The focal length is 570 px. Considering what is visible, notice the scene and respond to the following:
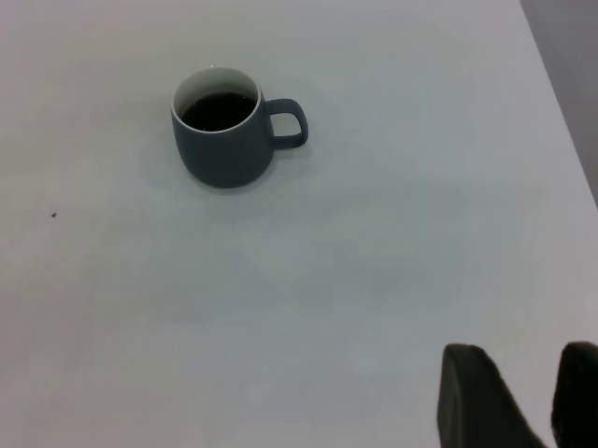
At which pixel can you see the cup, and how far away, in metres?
[225,154], 0.527 metres

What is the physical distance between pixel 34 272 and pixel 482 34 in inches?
22.37

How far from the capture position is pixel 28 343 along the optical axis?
1.622 feet

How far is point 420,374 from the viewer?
0.48 metres

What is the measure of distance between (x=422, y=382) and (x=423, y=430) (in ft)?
0.13

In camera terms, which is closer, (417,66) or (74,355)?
(74,355)

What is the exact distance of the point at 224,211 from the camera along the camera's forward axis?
0.56 metres

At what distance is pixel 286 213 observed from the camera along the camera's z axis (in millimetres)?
562

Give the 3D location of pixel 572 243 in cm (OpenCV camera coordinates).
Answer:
(26.5, 1.4, 54.6)

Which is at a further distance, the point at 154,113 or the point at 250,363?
the point at 154,113

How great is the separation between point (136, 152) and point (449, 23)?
40.9cm

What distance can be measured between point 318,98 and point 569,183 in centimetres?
27.8

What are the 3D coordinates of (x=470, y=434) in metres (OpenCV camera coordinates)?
(0.027, 0.031, 0.086)

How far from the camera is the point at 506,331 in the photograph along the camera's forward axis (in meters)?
0.50

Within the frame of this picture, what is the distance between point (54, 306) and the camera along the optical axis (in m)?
0.51

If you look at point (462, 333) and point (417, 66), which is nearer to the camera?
point (462, 333)

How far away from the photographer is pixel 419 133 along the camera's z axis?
0.61 metres

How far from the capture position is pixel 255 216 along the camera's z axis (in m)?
0.56
